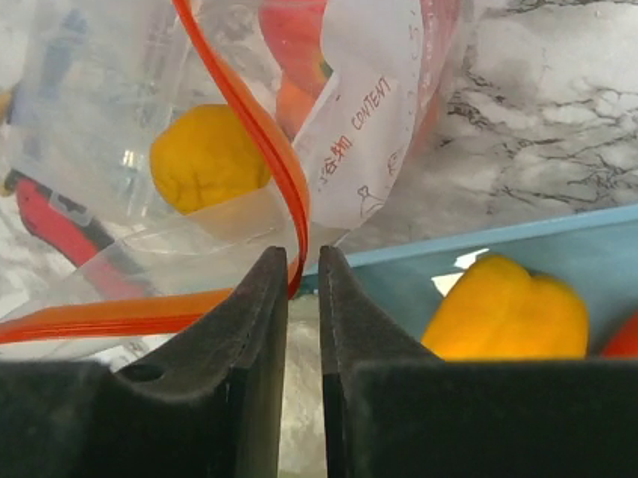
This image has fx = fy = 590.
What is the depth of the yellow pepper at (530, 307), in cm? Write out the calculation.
Actual size ≈ 5.8 cm
Edge pixels: (441, 307), (584, 307)
Size in the image = 584 - 441 = 143 px
Distance = focal length · actual size / size in the image = 590 · 5.8 / 143 = 23.9 cm
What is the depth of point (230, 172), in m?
0.256
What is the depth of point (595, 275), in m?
0.282
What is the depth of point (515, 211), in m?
0.304
